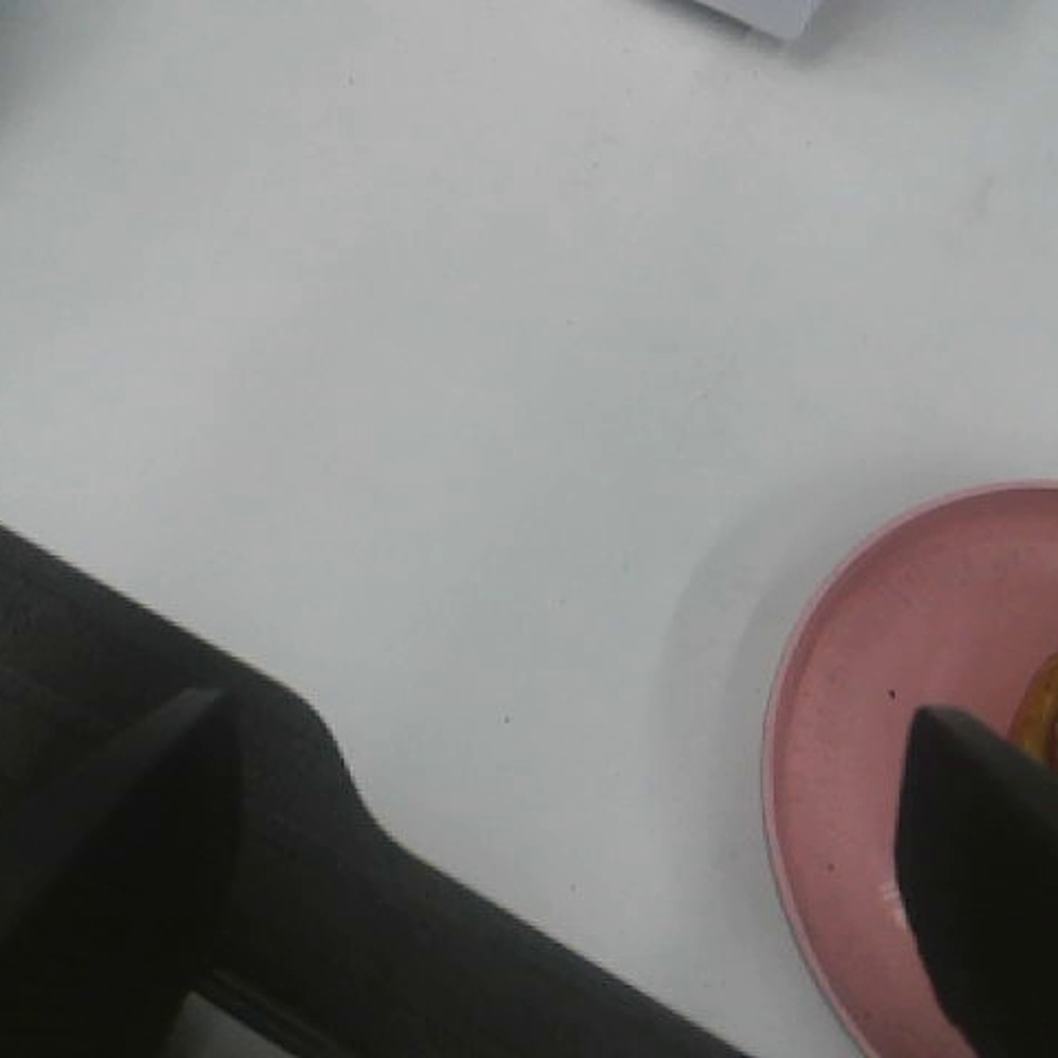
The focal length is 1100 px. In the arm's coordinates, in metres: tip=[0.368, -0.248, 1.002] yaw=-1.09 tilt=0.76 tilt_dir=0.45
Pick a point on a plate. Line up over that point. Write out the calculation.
Plate: pixel (918, 660)
Spot straight below the gripper: (537, 896)
Gap right in the image ≈ 0.127 m
Gap up in the image ≈ 0.074 m
Image right, in the arm's axes = (cos(yaw), sin(yaw)) = (cos(-1.09), sin(-1.09)) = (0.462, -0.887)
Image up, in the arm's axes = (-sin(yaw), cos(yaw)) = (0.887, 0.462)
Move = gap right × image right + gap up × image up = 0.127 × (0.462, -0.887) + 0.074 × (0.887, 0.462) = (0.124, -0.078) m
Goal = tip + move = (0.368, -0.248) + (0.124, -0.078) = (0.492, -0.326) m
Length of the move = √(0.124² + (-0.078)²) = 0.146 m
Lined up before moving (within 0.02 m)? 0.146 ≥ 0.02, so no
